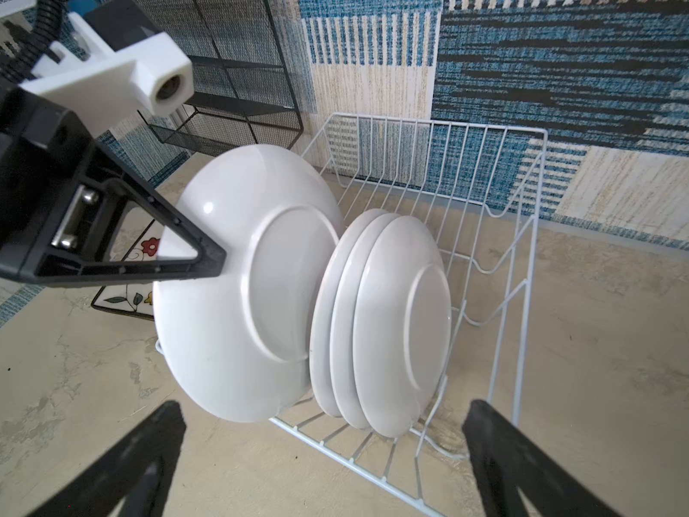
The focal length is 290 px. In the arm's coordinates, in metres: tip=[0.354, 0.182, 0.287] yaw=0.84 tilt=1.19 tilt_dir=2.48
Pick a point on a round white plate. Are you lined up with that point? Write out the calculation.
Round white plate: at (402, 304)
Spot straight below the gripper: (372, 497)
Gap right in the picture ~ 0.042 m
Gap up in the picture ~ 0.101 m
Picture right, in the arm's axes = (cos(yaw), sin(yaw)) = (cos(0.84), sin(0.84)) = (0.667, 0.745)
Picture up, in the arm's axes = (-sin(yaw), cos(yaw)) = (-0.745, 0.667)
Move = gap right * picture right + gap up * picture up = 0.042 * (0.667, 0.745) + 0.101 * (-0.745, 0.667) = (-0.047, 0.099) m
Target = tip + move = (0.354, 0.182) + (-0.047, 0.099) = (0.307, 0.281) m
Length of the move = sqrt((-0.047)**2 + 0.099**2) = 0.110 m
Lined up (within 0.02 m)? 0.110 >= 0.02, so no
